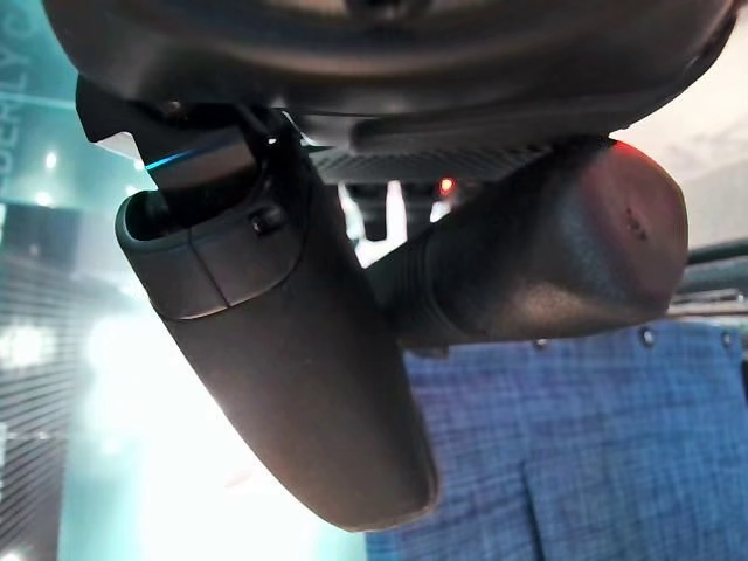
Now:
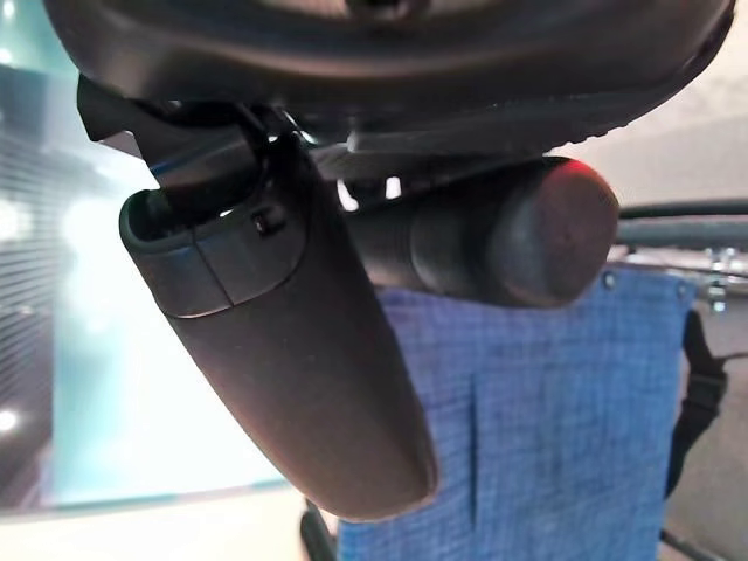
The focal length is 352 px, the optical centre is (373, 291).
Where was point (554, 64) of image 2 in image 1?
on the gripper
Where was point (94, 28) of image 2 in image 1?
on the gripper
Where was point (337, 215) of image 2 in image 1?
on the gripper
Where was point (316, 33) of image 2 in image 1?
on the gripper
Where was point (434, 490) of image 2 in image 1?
on the gripper
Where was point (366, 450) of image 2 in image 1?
on the gripper
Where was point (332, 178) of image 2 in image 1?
on the gripper
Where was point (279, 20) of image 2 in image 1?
on the gripper
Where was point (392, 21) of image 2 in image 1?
on the gripper
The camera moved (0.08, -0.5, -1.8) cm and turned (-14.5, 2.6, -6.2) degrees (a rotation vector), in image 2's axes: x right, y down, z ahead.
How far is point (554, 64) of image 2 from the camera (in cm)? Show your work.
Match in image 1: it moves with the camera, so can't triangulate
Depth by eye ≈ 4.5 cm
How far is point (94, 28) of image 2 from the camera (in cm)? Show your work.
Match in image 1: it moves with the camera, so can't triangulate
Depth by eye ≈ 3.8 cm
